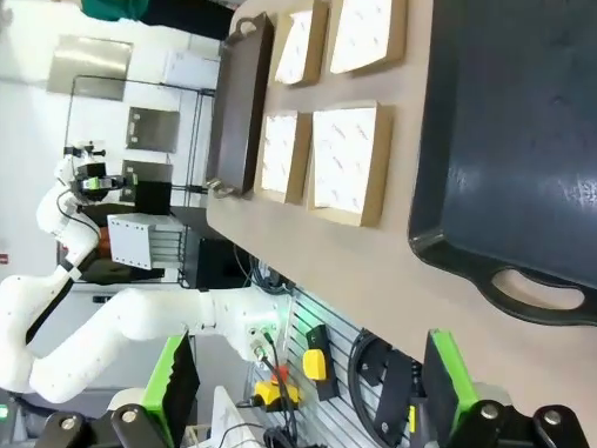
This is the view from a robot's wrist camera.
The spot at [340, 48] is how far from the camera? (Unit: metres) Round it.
0.55 metres
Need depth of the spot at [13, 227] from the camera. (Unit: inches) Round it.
139 inches
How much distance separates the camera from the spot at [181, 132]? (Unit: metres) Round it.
4.15 metres
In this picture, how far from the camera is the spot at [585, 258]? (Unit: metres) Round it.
0.26 metres
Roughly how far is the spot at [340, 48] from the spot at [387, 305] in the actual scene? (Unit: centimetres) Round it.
35 centimetres
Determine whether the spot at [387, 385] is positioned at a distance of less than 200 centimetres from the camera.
Yes
